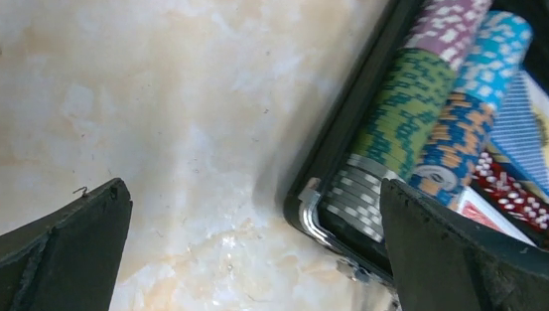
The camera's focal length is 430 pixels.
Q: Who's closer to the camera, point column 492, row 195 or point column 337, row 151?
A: Point column 337, row 151
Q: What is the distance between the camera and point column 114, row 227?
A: 13.1 cm
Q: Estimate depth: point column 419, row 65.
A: 24.8 cm
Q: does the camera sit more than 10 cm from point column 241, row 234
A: Yes
